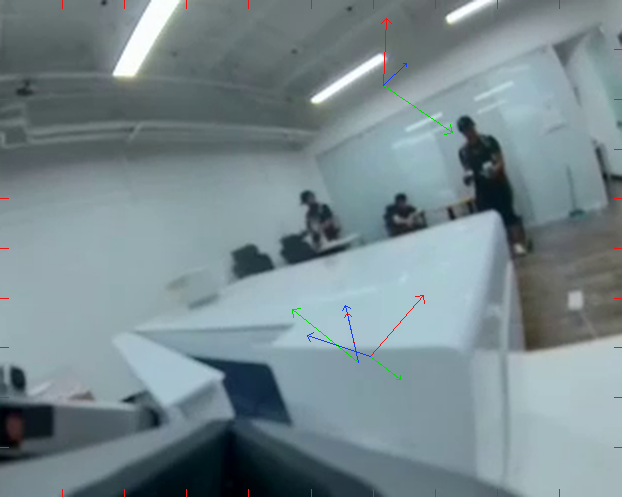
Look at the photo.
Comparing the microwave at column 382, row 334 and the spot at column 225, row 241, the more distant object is the spot at column 225, row 241.
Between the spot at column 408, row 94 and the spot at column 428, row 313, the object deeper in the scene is the spot at column 408, row 94.
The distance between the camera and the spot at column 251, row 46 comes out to 3.9 meters.
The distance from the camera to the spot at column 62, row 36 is 2.0 meters.
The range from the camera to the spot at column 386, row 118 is 5.2 meters.
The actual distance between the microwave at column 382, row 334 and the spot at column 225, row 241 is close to 4.0 meters.
